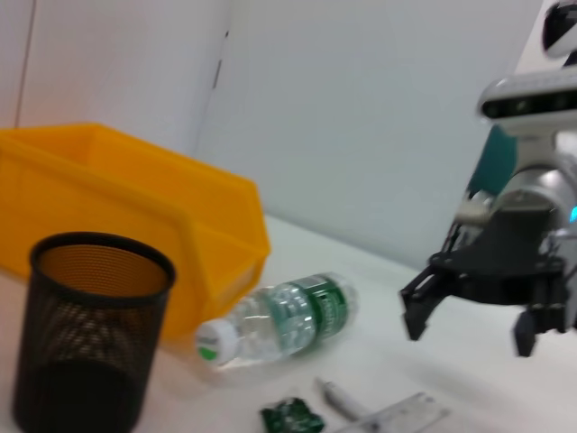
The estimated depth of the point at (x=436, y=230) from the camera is 80.1cm.
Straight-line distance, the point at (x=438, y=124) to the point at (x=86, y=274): 56.1cm.
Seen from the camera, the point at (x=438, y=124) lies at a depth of 76.6cm.
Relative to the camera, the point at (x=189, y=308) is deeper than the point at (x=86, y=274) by 6.3cm.
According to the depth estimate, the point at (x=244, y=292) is 50.5cm from the camera.
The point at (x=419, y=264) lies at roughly 81.8cm from the camera.
